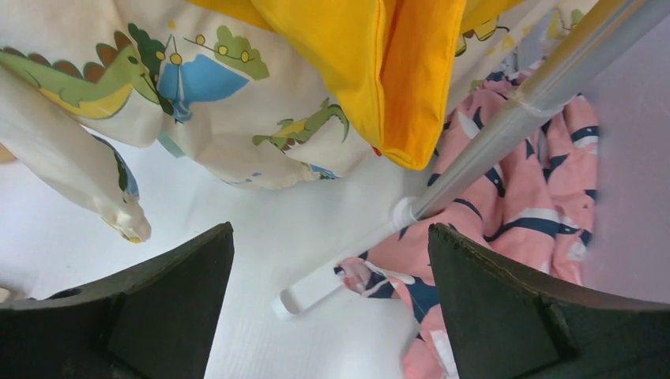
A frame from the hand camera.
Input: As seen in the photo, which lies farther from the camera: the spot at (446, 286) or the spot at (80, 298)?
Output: The spot at (446, 286)
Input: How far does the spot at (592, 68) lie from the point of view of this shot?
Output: 15.5 cm
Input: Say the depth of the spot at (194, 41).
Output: 18.3 cm
